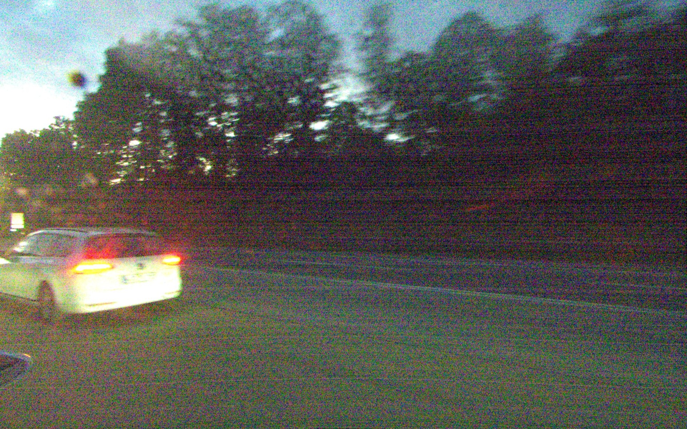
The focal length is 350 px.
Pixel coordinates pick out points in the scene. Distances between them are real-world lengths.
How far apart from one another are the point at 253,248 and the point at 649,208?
22497mm

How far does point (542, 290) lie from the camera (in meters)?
8.22

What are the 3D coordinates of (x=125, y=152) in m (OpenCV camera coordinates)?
(-31.76, -9.59, 50.96)

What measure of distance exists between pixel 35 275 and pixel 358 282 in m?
6.65

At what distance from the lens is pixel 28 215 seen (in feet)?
216

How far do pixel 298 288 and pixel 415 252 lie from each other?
1156 cm

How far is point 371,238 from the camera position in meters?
21.5

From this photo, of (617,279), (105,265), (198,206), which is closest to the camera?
(105,265)

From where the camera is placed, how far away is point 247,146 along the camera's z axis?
37770mm

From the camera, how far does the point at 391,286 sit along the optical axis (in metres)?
8.66

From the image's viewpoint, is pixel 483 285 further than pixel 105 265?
Yes

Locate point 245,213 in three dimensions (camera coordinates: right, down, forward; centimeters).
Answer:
(-974, -73, 3496)

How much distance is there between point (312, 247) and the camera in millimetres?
22657

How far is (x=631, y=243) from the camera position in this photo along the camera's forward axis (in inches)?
582

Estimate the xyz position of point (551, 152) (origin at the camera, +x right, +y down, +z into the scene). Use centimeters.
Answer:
(1622, -514, 2737)

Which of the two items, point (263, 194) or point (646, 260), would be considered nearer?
point (646, 260)

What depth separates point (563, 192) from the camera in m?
20.7

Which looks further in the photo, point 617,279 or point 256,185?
point 256,185

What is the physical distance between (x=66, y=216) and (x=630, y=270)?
212 ft

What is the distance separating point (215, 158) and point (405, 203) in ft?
95.7

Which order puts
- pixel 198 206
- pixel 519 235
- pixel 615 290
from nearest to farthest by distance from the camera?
pixel 615 290, pixel 519 235, pixel 198 206

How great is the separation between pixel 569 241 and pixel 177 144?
1670 inches

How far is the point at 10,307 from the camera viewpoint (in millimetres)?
6497
